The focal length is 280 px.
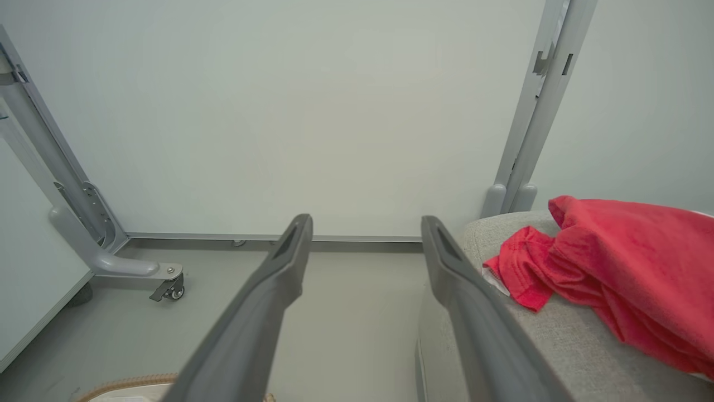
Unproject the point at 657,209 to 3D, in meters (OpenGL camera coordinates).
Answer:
(0.247, -0.007, -0.214)

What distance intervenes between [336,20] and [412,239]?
1.652ft

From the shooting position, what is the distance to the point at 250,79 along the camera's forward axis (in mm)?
495

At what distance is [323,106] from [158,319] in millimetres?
591

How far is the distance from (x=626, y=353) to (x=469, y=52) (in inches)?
17.99

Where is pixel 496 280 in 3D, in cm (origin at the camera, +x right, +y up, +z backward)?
(13.7, -7.9, -26.7)

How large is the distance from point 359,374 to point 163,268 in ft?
1.630

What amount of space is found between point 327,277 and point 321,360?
20.3cm

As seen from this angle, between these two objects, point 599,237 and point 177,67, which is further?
point 177,67

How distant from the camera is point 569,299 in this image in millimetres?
220

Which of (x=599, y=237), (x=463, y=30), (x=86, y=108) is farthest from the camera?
(x=86, y=108)

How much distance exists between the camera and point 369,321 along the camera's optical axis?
0.585 meters

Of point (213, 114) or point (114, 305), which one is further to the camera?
point (114, 305)

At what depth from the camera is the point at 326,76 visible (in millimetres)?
490

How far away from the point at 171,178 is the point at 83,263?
270mm

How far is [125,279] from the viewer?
0.690 m

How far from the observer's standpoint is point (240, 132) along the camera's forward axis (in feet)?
1.817

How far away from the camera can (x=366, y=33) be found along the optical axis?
451 millimetres

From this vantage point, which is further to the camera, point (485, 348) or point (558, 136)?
point (558, 136)

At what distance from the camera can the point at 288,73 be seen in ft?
1.604

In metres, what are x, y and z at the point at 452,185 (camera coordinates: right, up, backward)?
(0.212, 0.032, -0.609)

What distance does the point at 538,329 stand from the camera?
222mm

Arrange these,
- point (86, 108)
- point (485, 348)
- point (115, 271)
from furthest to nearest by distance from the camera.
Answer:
point (115, 271) > point (86, 108) > point (485, 348)
